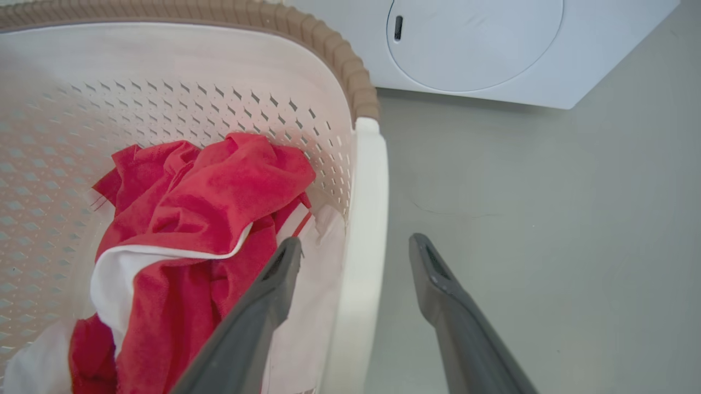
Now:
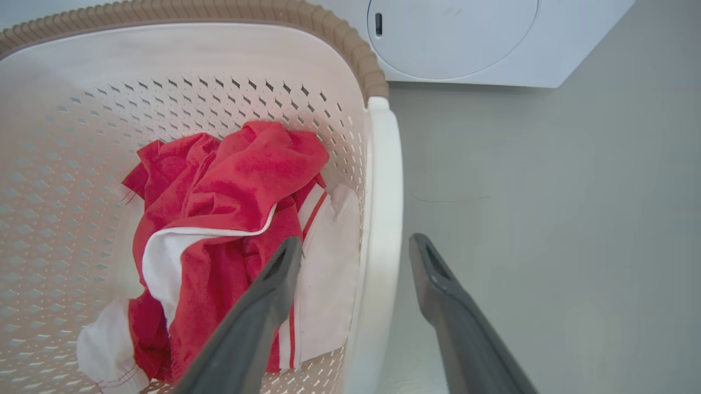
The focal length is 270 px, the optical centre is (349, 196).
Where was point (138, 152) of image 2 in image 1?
[113, 156]
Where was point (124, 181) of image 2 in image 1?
[95, 186]
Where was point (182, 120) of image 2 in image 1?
[161, 125]
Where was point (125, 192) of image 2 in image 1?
[95, 197]
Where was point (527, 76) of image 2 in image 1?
[542, 95]
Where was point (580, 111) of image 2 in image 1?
[594, 136]
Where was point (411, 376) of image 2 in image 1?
out of view
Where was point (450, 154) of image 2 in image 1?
[456, 174]
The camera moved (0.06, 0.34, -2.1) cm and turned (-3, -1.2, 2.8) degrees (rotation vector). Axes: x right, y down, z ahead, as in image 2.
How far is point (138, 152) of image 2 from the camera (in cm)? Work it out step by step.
In image 1: (113, 156)
Lens distortion: too large to triangulate
Depth by eye: about 22.0 cm
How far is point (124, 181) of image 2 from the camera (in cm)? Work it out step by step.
In image 1: (95, 186)
Lens distortion: too large to triangulate
Depth by eye: about 22.9 cm
